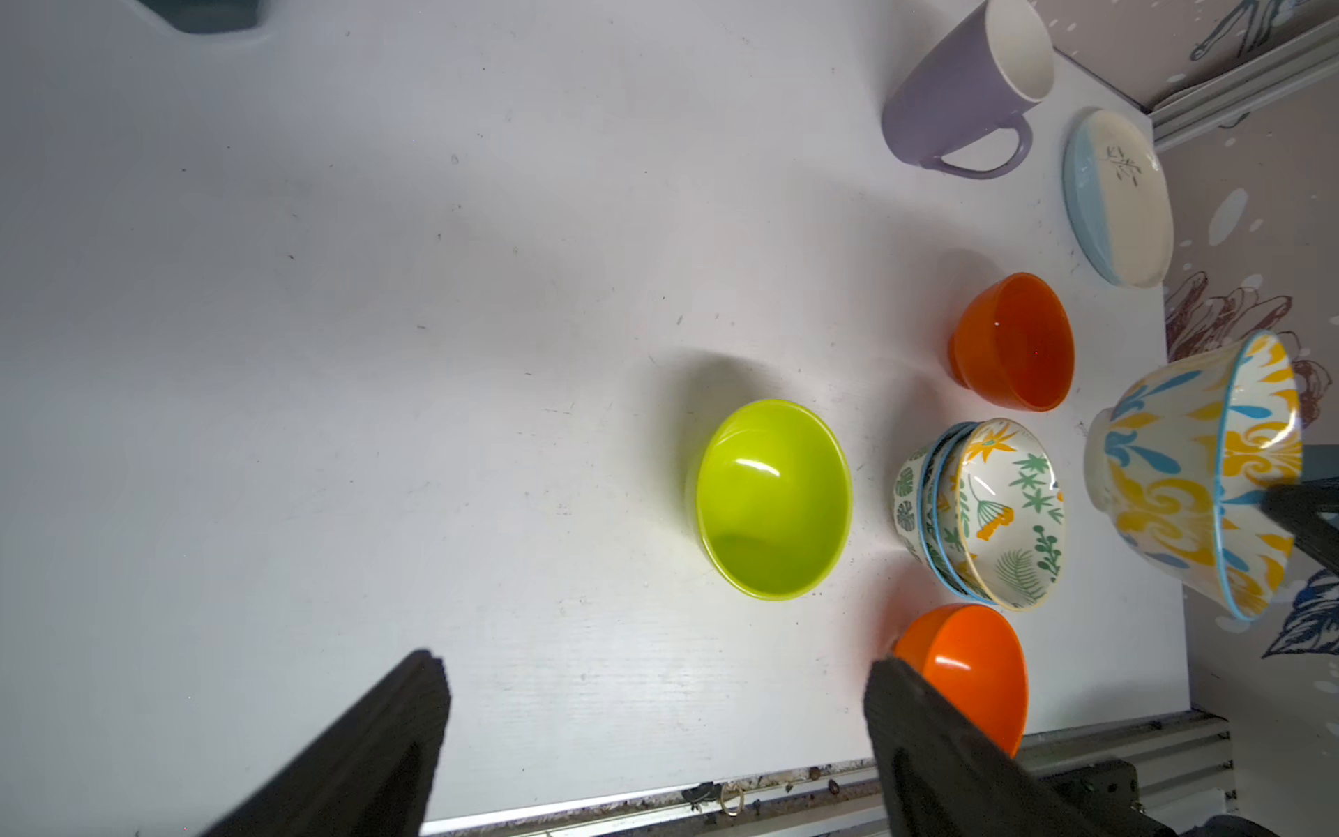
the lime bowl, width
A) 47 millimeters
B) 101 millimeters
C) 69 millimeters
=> B)
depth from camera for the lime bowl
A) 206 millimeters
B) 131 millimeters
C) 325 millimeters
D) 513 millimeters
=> C)
